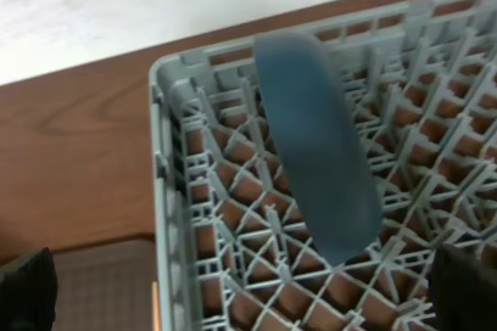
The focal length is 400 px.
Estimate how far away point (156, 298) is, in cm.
43.7
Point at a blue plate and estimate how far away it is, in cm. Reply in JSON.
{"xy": [318, 150], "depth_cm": 24.2}
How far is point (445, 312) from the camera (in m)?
0.084
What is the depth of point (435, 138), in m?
0.476
